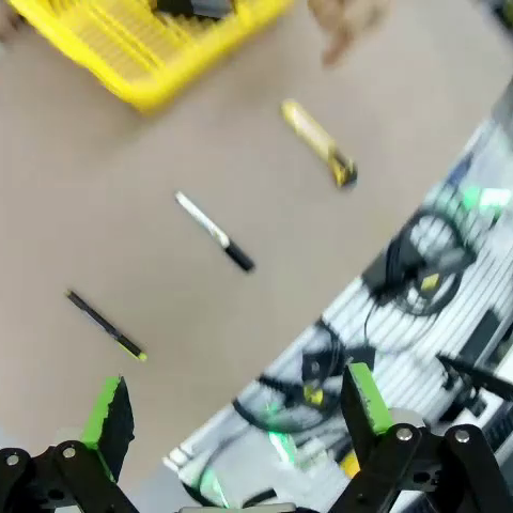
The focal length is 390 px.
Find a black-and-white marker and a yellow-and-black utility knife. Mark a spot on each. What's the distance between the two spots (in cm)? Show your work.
Black-and-white marker: at (216, 231), depth: about 48.7 cm
Yellow-and-black utility knife: at (321, 142), depth: about 49.8 cm
Offset across the image: about 19.1 cm
Depth offset = 49.8 - 48.7 = 1.1 cm
Total distance = sqrt(offset across the image^2 + depth offset^2) = sqrt(19.1^2 + 1.1^2) = 19.1 cm
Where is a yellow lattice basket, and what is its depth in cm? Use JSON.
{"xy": [124, 55], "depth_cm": 45.4}
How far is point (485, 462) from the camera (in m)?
0.070
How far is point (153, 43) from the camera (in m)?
0.457
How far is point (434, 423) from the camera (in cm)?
75.4
